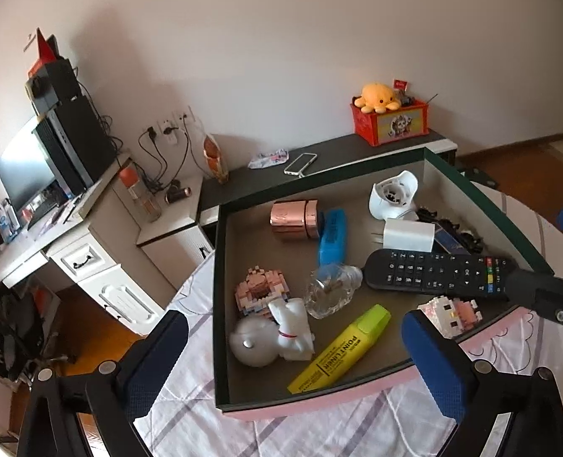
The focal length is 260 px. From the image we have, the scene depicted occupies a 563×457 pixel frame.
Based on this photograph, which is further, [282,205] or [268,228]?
[268,228]

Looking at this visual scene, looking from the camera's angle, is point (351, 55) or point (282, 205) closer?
point (282, 205)

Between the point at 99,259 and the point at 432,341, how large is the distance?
1.01 metres

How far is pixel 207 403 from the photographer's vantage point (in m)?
0.18

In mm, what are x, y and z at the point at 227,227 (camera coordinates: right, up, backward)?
(-65, 2, -305)

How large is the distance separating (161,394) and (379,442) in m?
0.20

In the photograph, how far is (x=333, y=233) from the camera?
276 mm

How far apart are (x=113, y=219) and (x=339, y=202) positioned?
2.941 feet

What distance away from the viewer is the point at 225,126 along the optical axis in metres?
1.12

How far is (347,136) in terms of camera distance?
47.90 inches

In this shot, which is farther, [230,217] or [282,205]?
[230,217]

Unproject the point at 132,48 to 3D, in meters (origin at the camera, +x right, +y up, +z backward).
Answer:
(-0.667, 0.798, -0.791)

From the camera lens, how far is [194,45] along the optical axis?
860mm

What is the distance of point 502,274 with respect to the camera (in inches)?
6.36

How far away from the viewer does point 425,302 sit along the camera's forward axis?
196 millimetres

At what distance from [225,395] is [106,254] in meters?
0.86

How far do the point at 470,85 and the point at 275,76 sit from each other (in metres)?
1.21

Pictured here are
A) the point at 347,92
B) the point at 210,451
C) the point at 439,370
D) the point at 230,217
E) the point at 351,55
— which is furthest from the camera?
the point at 347,92

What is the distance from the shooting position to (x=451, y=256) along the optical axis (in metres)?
0.20

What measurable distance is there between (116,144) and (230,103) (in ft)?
1.97

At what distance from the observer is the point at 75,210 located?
68.1 centimetres

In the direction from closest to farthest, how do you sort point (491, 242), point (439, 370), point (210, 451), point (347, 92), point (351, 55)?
1. point (439, 370)
2. point (210, 451)
3. point (491, 242)
4. point (351, 55)
5. point (347, 92)

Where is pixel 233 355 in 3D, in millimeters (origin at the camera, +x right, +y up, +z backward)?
(-38, -99, -182)
